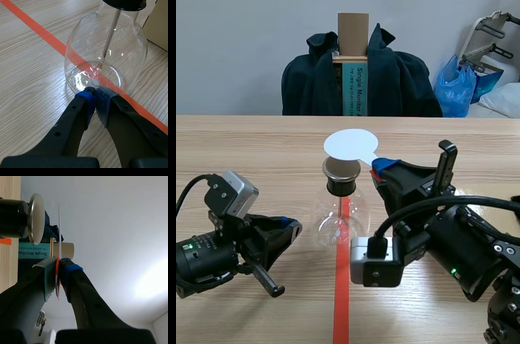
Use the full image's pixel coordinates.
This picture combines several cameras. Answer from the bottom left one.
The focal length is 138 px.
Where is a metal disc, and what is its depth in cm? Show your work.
Position in the image: (36, 218)
Opposite edges: (35, 244), (37, 193)
Apparent size = √((37 - 35)² + (244 - 193)²) = 51 px
Actual size ≈ 4.8 cm
Depth = focal length · actual size / apparent size = 138 · 4.8 / 51 = 13.0 cm
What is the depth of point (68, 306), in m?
2.11
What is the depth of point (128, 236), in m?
1.15
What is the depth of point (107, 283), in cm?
161.1
